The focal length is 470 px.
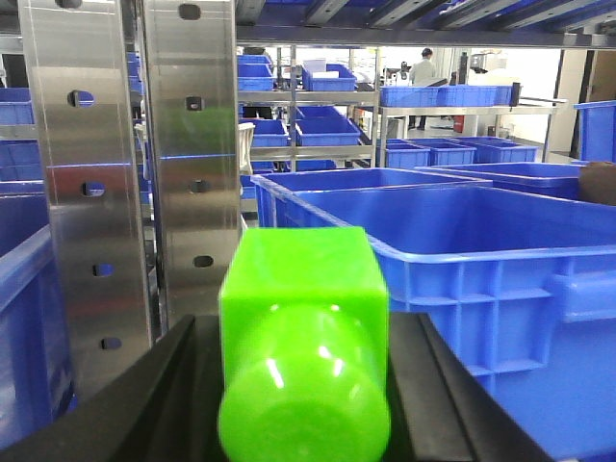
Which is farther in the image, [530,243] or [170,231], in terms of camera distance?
[530,243]

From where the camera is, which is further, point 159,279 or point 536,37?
point 536,37

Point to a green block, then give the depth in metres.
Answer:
[303,278], 0.090 metres

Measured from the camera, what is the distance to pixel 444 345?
0.307 ft

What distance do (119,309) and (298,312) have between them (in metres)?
0.216

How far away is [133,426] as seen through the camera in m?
0.069

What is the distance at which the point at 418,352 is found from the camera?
0.298 feet

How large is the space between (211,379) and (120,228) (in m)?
0.185

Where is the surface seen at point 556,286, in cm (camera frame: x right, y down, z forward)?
(15.8, 4.6, 28.9)

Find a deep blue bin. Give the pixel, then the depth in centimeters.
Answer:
(501,289), 29.1 centimeters

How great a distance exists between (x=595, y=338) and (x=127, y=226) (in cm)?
30.5

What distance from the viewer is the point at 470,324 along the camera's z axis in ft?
0.957

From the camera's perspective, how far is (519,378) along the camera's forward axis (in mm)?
311

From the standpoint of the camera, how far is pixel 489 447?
6.7 cm

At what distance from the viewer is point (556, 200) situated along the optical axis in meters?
0.568

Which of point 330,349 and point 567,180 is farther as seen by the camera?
point 567,180

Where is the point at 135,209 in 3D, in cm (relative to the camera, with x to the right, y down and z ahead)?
(-8.9, 0.0, 26.1)

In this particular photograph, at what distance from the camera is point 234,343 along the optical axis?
8.7 centimetres

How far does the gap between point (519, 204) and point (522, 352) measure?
1.229ft
